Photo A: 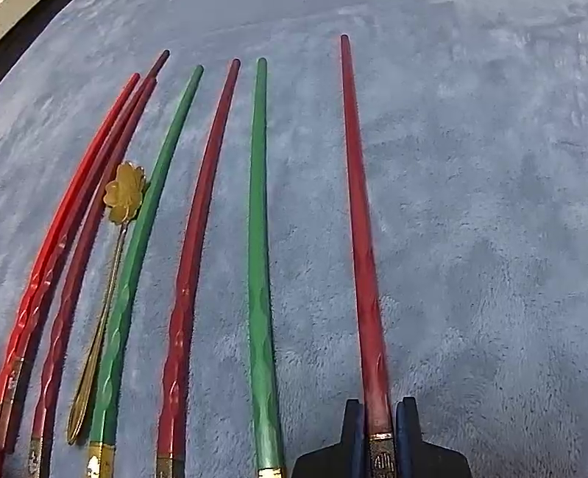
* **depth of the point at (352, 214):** 162 millimeters
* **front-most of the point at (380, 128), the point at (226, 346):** the point at (226, 346)
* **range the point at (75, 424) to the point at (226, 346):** 67 millimeters
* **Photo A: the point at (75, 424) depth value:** 143 millimeters
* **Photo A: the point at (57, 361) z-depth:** 162 millimeters
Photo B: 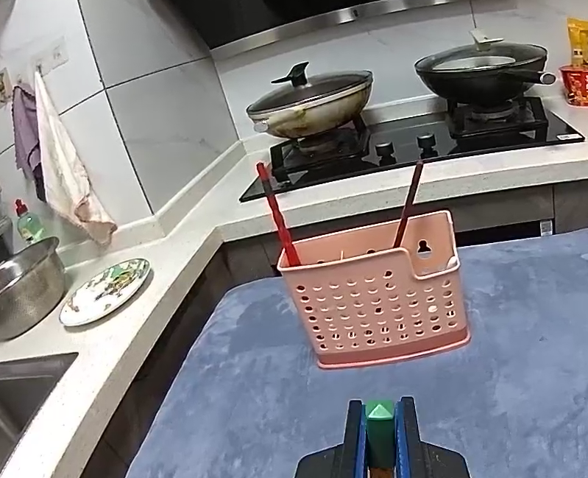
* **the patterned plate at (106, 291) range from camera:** 819 millimeters
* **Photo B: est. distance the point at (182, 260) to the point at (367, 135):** 618 millimeters
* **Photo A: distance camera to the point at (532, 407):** 108 millimeters
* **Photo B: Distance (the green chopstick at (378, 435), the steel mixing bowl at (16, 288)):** 916 millimeters
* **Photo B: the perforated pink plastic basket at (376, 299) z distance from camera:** 471 millimeters
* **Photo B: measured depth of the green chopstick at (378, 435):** 99 millimeters
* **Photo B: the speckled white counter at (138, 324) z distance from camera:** 671 millimeters
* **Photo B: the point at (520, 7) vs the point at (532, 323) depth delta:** 613 millimeters
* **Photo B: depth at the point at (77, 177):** 923 millimeters
